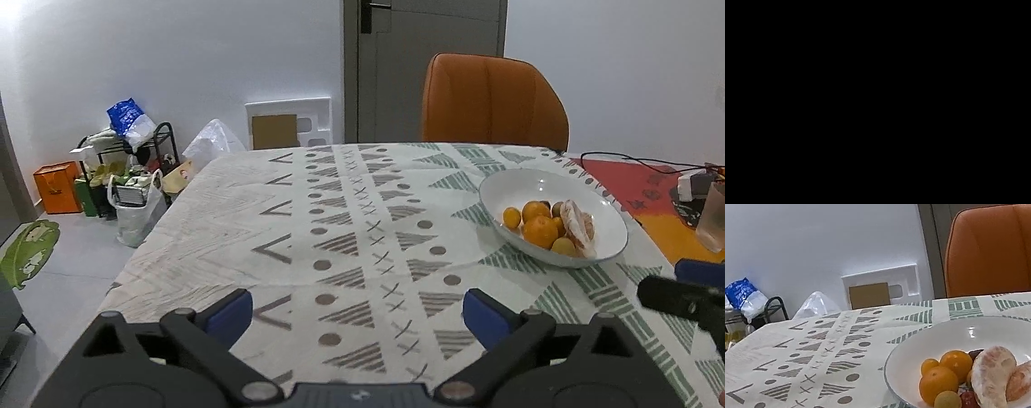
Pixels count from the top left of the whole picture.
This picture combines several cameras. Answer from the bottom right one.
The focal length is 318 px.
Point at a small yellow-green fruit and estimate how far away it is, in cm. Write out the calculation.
Location: (947, 403)
Edge pixels: (934, 400), (961, 404)
Size in the image = sqrt((961 - 934)^2 + (404 - 400)^2) = 27 px
Real size: about 2.5 cm
Distance from the camera = focal length * real size / size in the image = 318 * 2.5 / 27 = 29.4 cm
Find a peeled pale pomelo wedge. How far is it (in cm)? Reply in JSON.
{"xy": [993, 377], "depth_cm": 28.8}
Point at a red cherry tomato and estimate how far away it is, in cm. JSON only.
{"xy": [968, 403], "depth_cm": 28.1}
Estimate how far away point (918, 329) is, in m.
0.499
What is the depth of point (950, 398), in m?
0.279
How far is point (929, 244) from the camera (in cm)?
167.0
